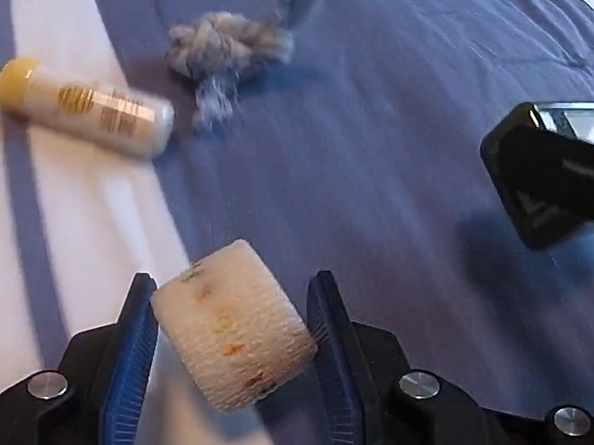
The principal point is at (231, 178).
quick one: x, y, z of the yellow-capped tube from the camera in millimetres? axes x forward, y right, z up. (175, -51, 16)
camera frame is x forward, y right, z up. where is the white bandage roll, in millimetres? (98, -1, -35)
